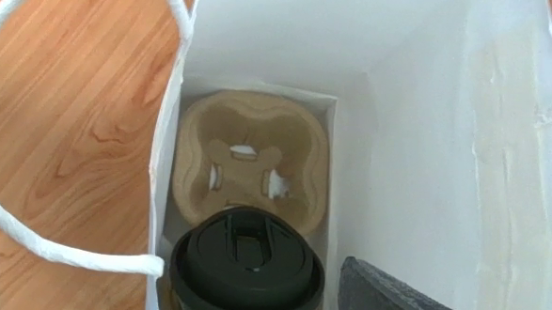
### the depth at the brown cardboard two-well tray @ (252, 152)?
About 470mm

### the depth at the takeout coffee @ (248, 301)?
About 327mm

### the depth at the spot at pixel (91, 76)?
About 457mm

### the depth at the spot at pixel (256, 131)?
About 452mm

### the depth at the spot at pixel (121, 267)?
About 166mm

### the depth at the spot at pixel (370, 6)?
About 310mm

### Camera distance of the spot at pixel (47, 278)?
About 417mm

